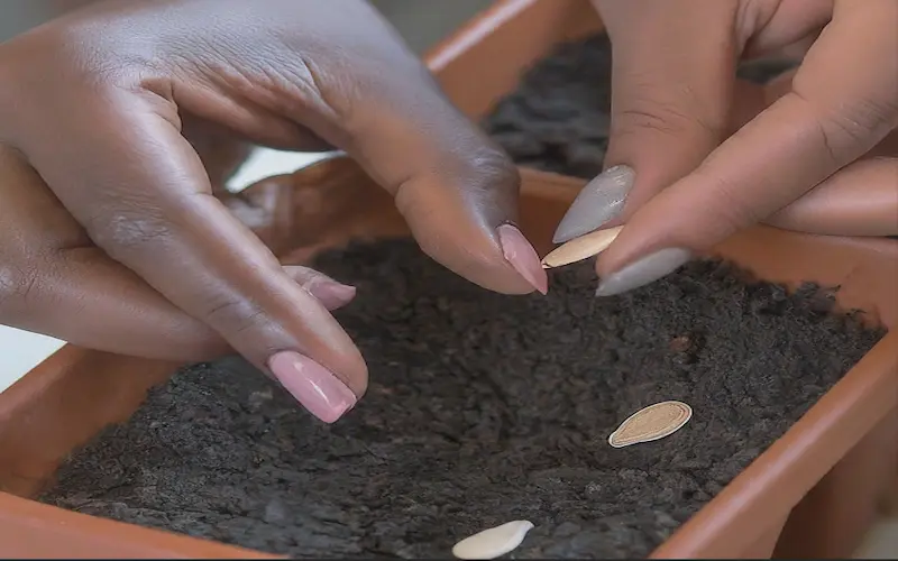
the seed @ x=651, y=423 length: 1.6cm
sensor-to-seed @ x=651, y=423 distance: 29.9cm
